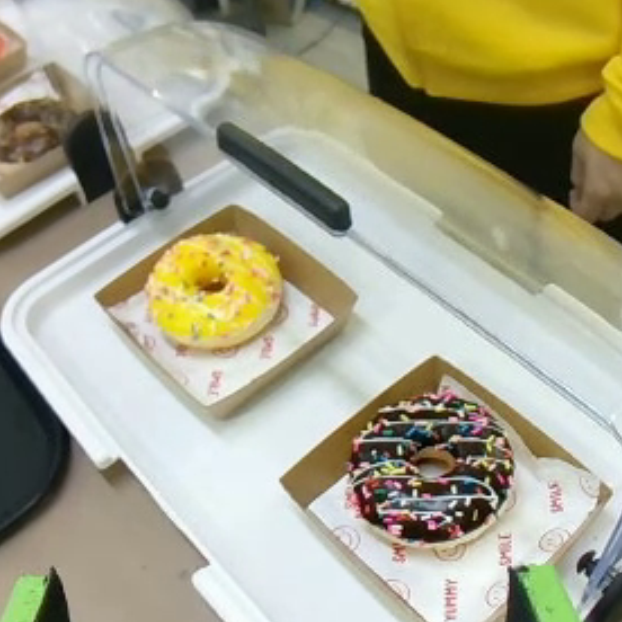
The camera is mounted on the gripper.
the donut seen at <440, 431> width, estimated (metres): 0.09
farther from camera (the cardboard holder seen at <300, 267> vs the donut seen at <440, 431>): cardboard holder
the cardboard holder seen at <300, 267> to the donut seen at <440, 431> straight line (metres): 0.18
